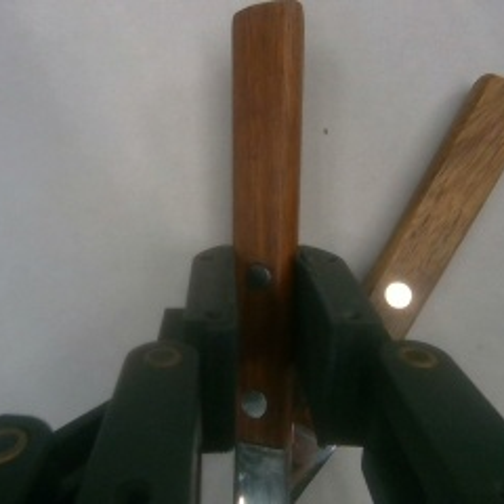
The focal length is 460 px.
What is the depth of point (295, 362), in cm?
8.7
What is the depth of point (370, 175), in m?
0.121
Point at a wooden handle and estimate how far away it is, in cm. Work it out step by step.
Pixel: (498, 112)
Opposite edges: (418, 190), (471, 219)
Size in the image = sqrt((471 - 418)^2 + (219 - 190)^2) = 60 px
Physical size: about 1.4 cm
Depth = focal length * physical size / size in the image = 460 * 1.4 / 60 = 10.7 cm
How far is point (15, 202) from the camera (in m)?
0.122
